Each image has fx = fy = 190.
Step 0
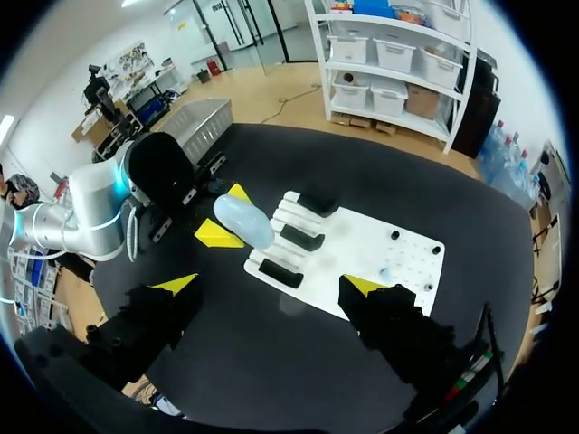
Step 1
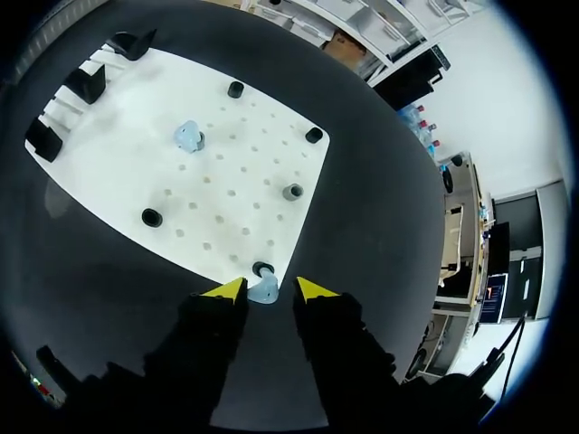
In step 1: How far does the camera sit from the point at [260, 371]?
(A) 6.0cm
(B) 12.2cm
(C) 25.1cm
B
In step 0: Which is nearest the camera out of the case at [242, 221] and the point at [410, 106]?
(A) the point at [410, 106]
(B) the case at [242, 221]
B
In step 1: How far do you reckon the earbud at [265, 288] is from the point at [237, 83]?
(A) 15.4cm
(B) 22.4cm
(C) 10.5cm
A
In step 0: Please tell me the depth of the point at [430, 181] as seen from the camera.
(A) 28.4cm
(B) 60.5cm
A
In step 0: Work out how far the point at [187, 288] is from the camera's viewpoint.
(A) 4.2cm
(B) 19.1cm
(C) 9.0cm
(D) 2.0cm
C
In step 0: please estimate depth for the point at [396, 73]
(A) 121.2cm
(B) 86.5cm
B
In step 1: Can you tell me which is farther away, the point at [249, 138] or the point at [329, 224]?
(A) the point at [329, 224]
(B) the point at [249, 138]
A
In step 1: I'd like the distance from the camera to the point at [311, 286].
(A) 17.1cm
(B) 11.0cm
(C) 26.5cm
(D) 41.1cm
B
